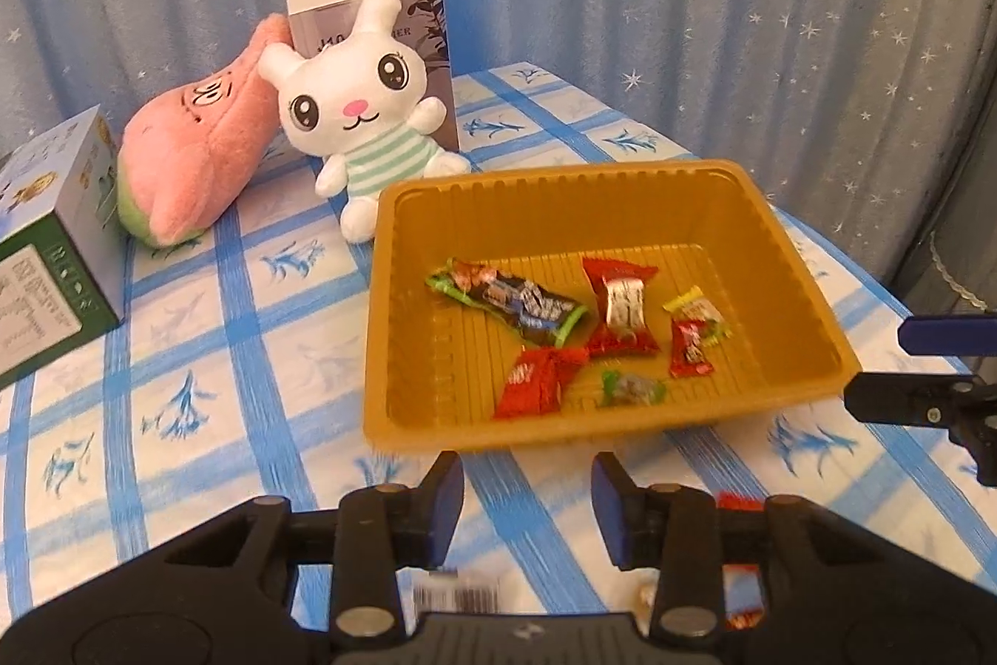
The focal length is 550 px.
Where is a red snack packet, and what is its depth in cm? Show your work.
Pixel: (622, 333)
Opposite edges: (620, 260), (625, 355)
Apparent span = √((625 − 620)² + (355 − 260)²) = 95 px
Physical span ≈ 6.4 cm
Depth = focal length × physical span ÷ apparent span = 550 × 6.4 ÷ 95 = 37.1 cm
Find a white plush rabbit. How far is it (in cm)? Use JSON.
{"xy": [355, 106], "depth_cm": 37.7}
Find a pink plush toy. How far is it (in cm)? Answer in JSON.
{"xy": [194, 146], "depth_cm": 39.6}
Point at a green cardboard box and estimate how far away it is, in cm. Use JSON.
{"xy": [63, 243], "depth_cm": 31.0}
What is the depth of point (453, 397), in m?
0.339
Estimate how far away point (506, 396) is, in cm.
31.7
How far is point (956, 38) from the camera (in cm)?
74.1
